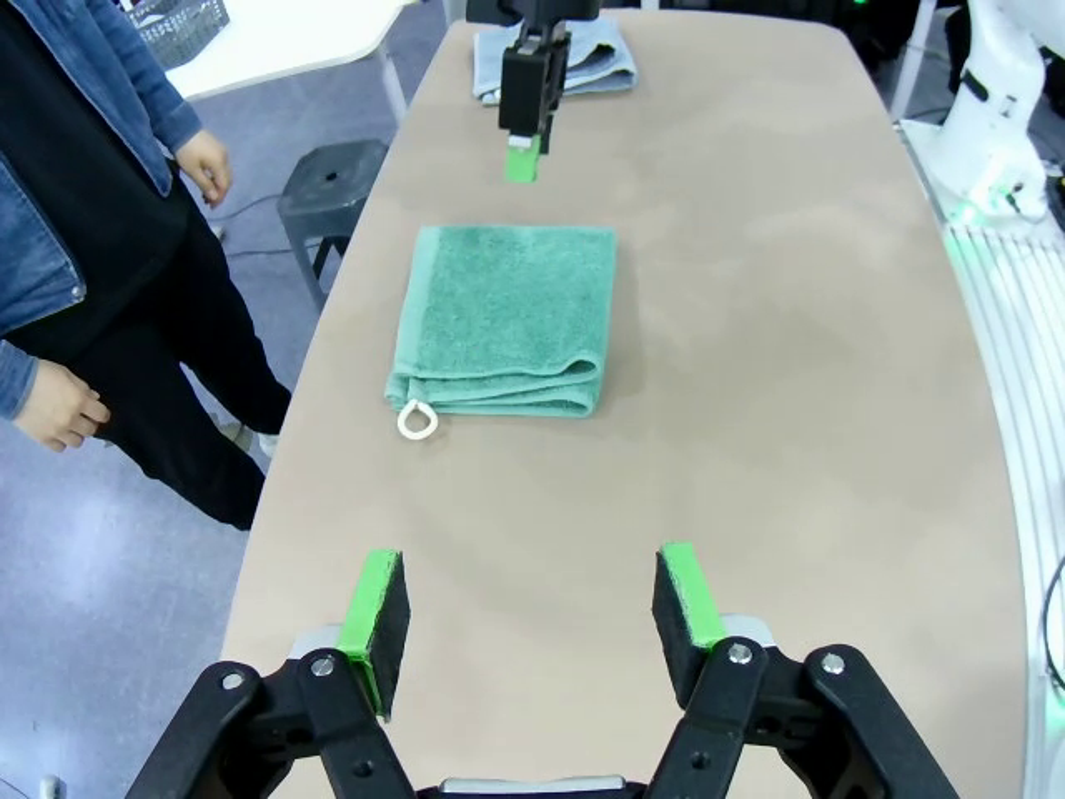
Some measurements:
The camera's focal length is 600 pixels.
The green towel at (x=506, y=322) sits 0.49 meters from the camera.
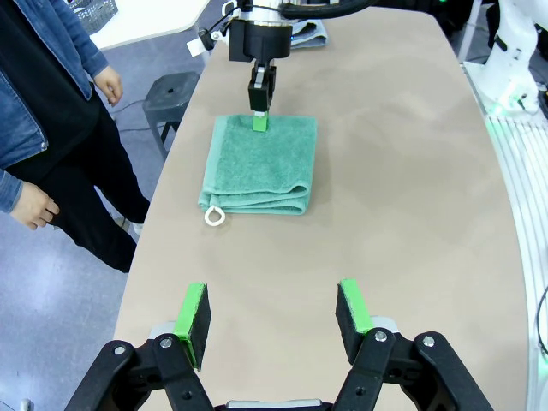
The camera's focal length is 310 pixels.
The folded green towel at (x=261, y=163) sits 0.48 meters from the camera.
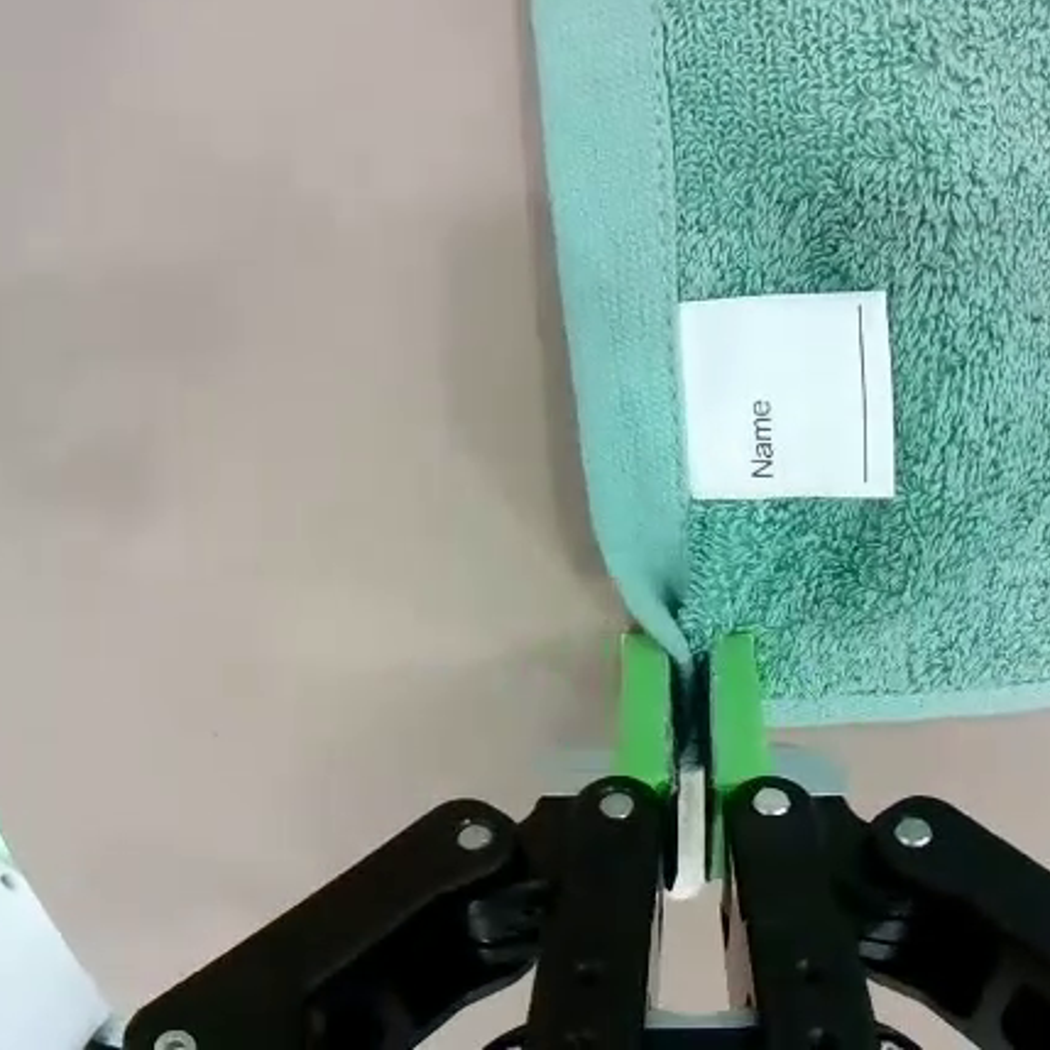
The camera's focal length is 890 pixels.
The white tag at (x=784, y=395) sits 0.14 meters from the camera.
